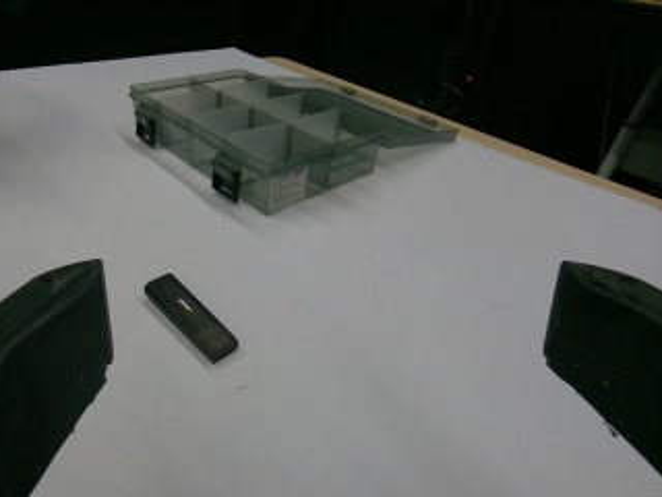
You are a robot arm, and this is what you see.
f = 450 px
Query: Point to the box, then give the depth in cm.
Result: (265, 129), 34.0 centimeters
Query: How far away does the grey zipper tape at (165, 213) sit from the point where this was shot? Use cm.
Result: I can't tell, because I don't see any grey zipper tape.
